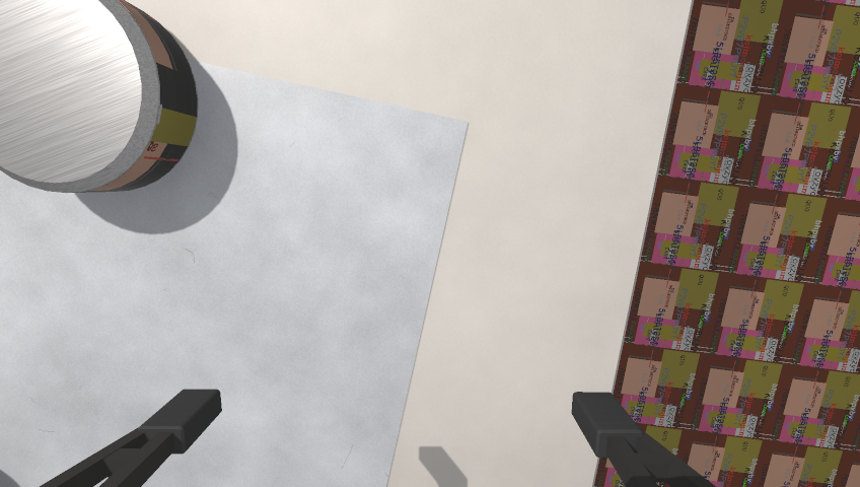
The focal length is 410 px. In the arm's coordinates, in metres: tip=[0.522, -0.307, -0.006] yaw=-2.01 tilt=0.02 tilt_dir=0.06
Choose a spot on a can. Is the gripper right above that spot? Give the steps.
Can: at (91, 95)
Where the gripper would land: (415, 302)
Error right in the image ≈ -0.122 m
Error up in the image ≈ 0.093 m
Image right, in the arm's axes = (cos(yaw), sin(yaw)) = (cos(-2.01), sin(-2.01)) = (-0.425, -0.905)
Image up, in the arm's axes = (-sin(yaw), cos(yaw)) = (0.905, -0.425)
Move = error right × image right + error up × image up = -0.122 × (-0.425, -0.905) + 0.093 × (0.905, -0.425) = (0.136, 0.071) m
Goal = tip + move = (0.522, -0.307) + (0.136, 0.071) = (0.658, -0.236) m
Length of the move = √(0.136² + 0.071²) = 0.153 m
Lined up (within 0.02 m)? 0.153 ≥ 0.02, so no
